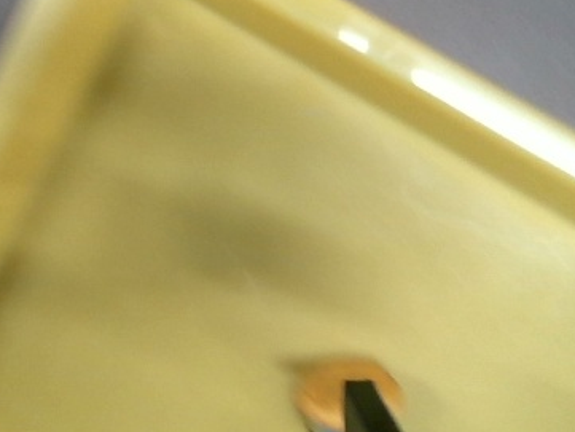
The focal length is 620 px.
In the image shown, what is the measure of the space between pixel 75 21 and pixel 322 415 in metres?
0.167

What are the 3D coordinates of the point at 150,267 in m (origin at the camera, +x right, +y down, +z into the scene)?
(-0.055, 0.020, 0.245)

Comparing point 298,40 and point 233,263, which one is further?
point 233,263

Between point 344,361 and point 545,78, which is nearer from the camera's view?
point 545,78

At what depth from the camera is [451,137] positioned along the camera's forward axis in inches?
8.72

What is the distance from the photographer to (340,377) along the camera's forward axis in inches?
9.43

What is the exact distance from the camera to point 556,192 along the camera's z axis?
0.724 feet

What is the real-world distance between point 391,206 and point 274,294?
0.055 meters

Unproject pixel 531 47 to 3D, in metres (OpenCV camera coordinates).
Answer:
(0.083, -0.058, 0.219)

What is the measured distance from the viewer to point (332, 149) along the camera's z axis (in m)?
0.230

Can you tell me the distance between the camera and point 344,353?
24.7cm

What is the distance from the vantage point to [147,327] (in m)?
0.251

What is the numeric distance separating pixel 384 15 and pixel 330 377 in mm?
134

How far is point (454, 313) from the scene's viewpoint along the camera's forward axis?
0.788ft

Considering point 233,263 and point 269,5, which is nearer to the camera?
point 269,5

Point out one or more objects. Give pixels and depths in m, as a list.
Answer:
- yellow tray (222, 198): 0.237 m

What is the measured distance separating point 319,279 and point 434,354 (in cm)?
5.1

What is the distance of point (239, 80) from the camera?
22.7 cm
